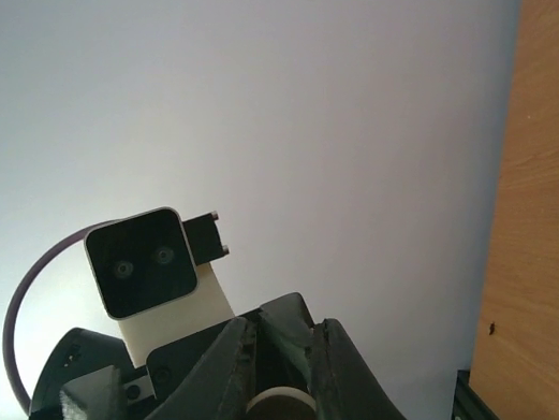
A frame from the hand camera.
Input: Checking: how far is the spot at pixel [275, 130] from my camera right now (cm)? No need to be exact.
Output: 69 cm
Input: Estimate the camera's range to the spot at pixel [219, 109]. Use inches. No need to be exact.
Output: 27 in
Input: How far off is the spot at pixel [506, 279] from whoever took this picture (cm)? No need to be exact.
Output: 53 cm
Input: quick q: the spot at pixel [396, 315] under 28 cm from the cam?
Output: No
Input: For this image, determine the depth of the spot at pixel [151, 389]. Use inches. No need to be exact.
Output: 7 in
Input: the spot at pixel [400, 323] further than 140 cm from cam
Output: No
